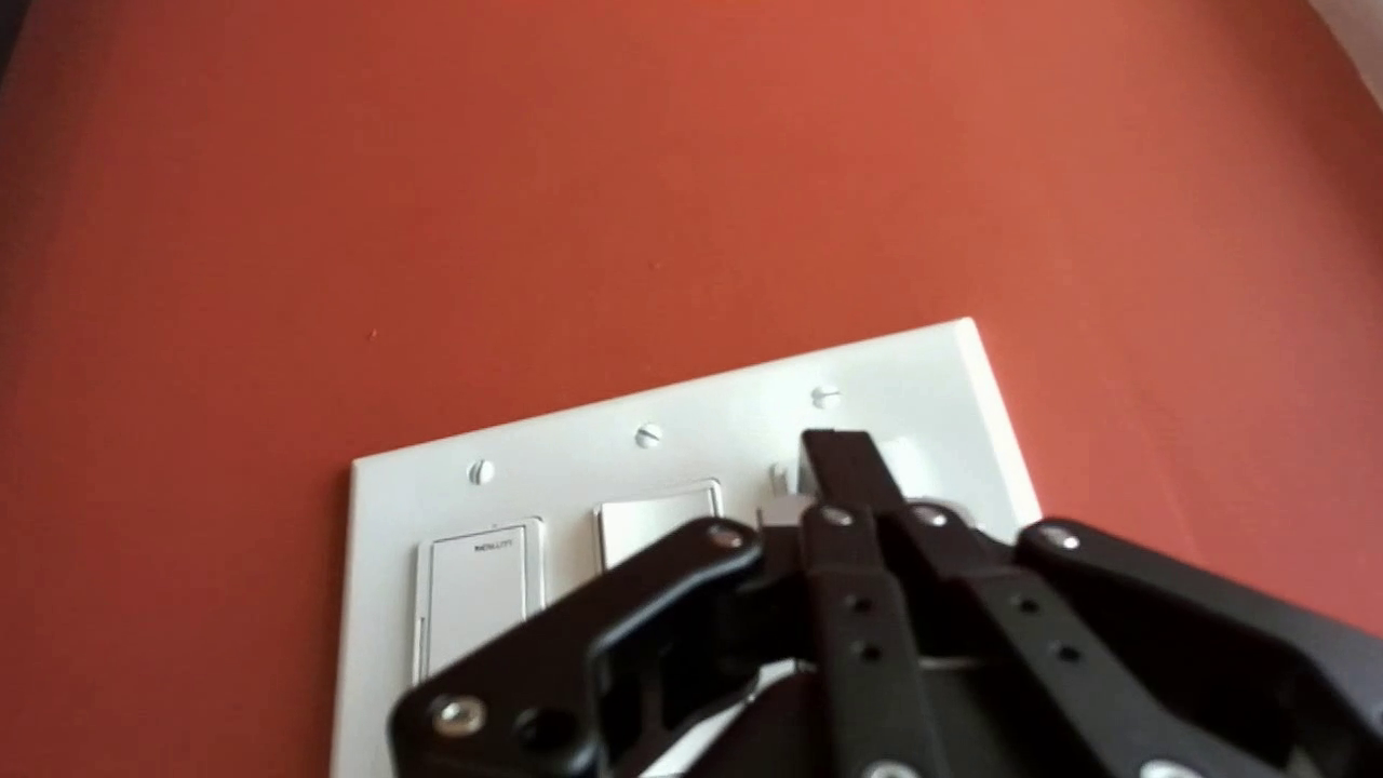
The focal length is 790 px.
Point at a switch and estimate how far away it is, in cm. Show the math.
Pixel: (635, 520)
Opposite edges: (600, 537), (722, 509)
Span in pixels = √((722 − 600)² + (537 − 509)²) = 125 px
Real span ≈ 3.1 cm
Distance from the camera = focal length × real span / span in pixels = 790 × 3.1 / 125 = 19.6 cm
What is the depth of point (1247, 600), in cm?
10.4
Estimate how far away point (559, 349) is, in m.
0.22
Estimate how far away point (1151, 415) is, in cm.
17.8
